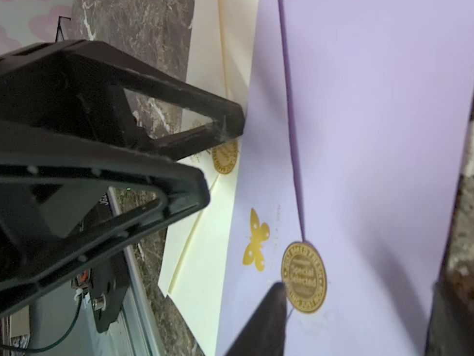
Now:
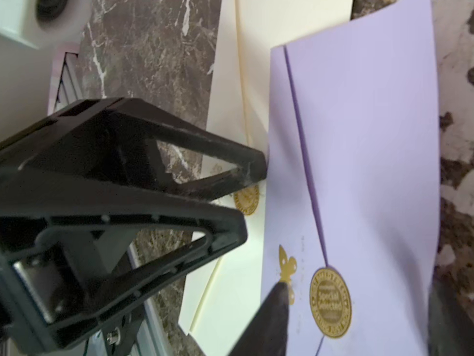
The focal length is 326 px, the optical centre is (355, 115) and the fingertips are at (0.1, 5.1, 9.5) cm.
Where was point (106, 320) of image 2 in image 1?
[49, 286]
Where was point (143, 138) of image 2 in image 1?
[106, 84]
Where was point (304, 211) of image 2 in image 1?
[284, 175]
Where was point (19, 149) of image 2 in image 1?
out of view
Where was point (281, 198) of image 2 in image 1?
[260, 158]
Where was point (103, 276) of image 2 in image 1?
[47, 237]
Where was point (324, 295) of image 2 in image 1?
[298, 269]
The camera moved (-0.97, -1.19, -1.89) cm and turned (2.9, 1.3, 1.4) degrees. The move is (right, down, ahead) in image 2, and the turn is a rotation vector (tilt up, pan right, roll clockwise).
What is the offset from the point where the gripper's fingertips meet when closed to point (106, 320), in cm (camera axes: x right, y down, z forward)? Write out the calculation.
Match in image 1: (49, 286)
Lens distortion: small
Corrected for the turn = (49, 286) rotated by (-2.9, -1.3, -1.4) degrees = (30, 320)
Shift in x = 30 - 106 = -76 px
Pixels from centre = 30 - 355 = -325 px
Depth = (focal length * move right - pixels from centre * move ahead) / shift = (326 * (-0.97) - (-325) * (-1.89)) / (-76) = (-316.22 - 614.25) / (-76) = -930.47 / (-76) = 12.2 cm
Right of the camera ~ -9.4 cm
Down from the camera ~ 7.2 cm
From the fingertips = (right, down, depth) - fingertips = (-9.4, 7.2, 12.2) - (0.1, 5.1, 9.5) = (-9.5, 2.1, 2.7) cm
Would closing now pinch that exact spot? no
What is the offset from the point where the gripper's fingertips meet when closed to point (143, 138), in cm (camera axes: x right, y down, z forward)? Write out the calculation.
Match in image 1: (106, 84)
Lens distortion: small
Corrected for the turn = (106, 84) rotated by (-2.9, -1.3, -1.4) degrees = (94, 106)
Shift in x = 94 - 143 = -49 px
Pixels from centre = 94 - 355 = -261 px
Depth = (focal length * move right - pixels from centre * move ahead) / shift = (326 * (-0.97) - (-261) * (-1.89)) / (-49) = (-316.22 - 493.29) / (-49) = -809.51 / (-49) = 16.5 cm
Right of the camera = (x - centre x) * depth / focal length = (143 - 355) * 16.5 / 326 = -10.7 cm
Down from the camera = (y - centre y) * depth / focal length = (138 - 115) * 16.5 / 326 = 1.2 cm
From the fingertips = (right, down, depth) - fingertips = (-10.7, 1.2, 16.5) - (0.1, 5.1, 9.5) = (-10.8, -3.9, 7.0) cm
Would closing now pinch that exact spot? no
